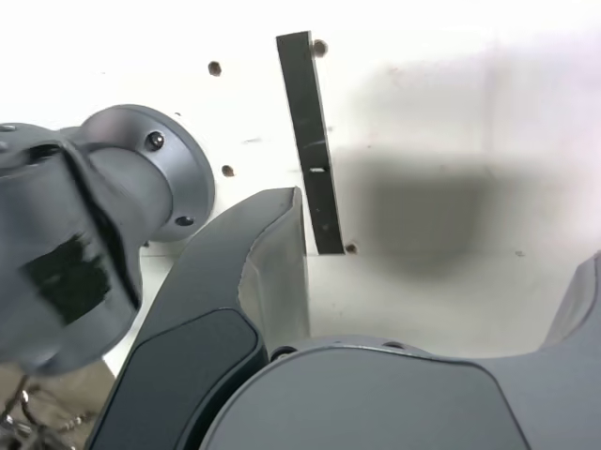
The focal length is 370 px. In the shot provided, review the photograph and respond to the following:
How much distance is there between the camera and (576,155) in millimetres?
201

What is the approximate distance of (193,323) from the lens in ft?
0.237

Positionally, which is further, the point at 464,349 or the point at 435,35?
the point at 464,349

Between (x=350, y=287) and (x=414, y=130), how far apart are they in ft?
0.428

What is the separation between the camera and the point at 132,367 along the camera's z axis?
66 millimetres

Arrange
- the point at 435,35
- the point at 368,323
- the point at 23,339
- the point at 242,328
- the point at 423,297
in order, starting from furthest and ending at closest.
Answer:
the point at 368,323 → the point at 423,297 → the point at 435,35 → the point at 23,339 → the point at 242,328

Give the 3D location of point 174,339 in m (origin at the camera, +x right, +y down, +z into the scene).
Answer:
(-0.024, 0.022, 0.070)

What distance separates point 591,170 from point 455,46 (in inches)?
4.14

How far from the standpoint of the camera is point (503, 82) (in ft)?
0.625

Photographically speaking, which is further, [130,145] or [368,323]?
[368,323]

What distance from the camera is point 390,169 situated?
229 mm

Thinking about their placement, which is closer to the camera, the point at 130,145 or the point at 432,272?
the point at 130,145

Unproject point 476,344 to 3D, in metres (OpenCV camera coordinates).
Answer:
(0.143, 0.095, 0.291)

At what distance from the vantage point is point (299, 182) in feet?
0.812

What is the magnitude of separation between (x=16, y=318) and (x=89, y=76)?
0.531 ft

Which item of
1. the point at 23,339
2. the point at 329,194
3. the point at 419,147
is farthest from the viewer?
the point at 329,194

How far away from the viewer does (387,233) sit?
254 mm

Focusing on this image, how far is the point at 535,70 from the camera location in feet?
0.605

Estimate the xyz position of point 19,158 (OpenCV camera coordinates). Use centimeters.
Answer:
(-11.9, -2.8, 15.5)

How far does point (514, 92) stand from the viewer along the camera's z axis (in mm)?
191

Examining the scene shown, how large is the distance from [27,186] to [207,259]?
116 mm

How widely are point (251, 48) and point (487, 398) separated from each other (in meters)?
0.208

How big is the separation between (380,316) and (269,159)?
0.156 metres
